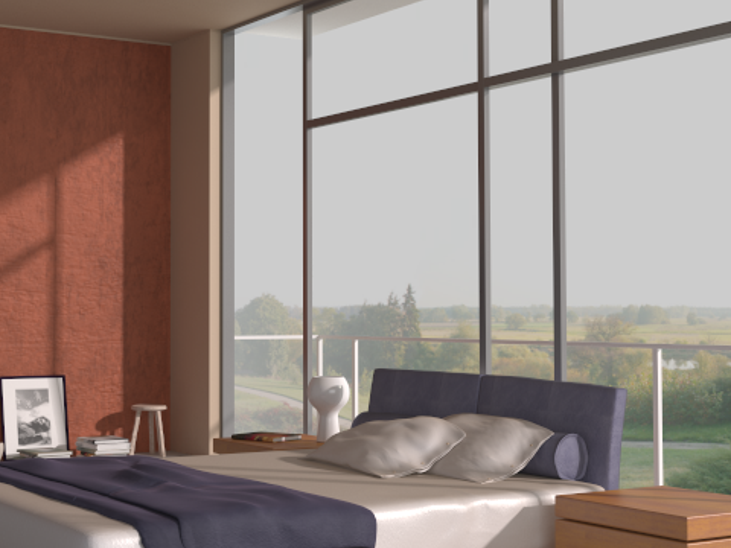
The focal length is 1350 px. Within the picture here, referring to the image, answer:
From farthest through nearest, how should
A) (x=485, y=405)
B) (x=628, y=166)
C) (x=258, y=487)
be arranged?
(x=628, y=166) > (x=485, y=405) > (x=258, y=487)

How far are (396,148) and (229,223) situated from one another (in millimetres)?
17072

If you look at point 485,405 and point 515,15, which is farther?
point 515,15

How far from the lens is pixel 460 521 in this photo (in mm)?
4939

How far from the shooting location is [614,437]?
5515mm

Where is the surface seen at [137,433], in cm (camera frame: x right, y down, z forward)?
(-158, 111, 930)

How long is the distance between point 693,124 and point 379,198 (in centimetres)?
594

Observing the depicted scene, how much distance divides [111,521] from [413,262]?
70.9ft

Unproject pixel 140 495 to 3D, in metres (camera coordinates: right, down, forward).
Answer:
(-0.78, 0.77, 4.68)

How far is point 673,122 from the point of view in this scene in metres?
25.6

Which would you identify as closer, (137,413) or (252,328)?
(137,413)

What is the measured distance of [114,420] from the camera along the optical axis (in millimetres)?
9200

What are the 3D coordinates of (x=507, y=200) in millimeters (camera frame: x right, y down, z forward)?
(2666, -1394, 25747)

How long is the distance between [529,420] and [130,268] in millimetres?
4176

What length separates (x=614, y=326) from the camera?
83.7ft

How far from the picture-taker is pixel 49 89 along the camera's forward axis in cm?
899

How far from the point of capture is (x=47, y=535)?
4.35 m

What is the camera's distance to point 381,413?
6.56 metres

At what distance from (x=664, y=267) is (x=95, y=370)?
1795 centimetres

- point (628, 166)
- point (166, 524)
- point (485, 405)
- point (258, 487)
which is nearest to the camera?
point (166, 524)

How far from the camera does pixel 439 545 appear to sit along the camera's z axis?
4.89 metres

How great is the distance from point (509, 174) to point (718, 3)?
4.92 metres

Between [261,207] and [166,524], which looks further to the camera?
[261,207]
